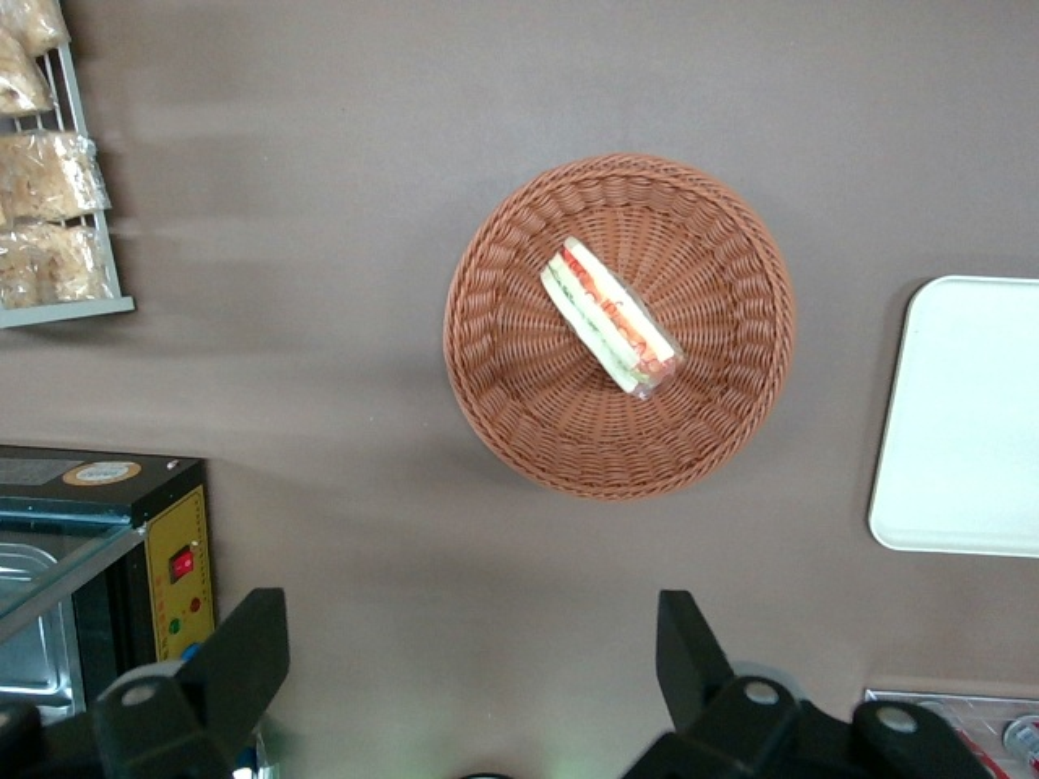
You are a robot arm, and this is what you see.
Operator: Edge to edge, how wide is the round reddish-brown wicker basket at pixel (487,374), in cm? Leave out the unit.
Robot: 29.1
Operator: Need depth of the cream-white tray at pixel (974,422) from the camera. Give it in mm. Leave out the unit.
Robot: 590
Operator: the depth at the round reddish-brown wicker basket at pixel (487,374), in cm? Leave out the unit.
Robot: 57.8
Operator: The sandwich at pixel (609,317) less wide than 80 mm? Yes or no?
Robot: Yes
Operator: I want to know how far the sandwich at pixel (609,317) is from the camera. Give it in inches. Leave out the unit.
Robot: 19.3
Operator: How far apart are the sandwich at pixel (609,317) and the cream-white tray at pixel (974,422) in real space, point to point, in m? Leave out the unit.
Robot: 0.382
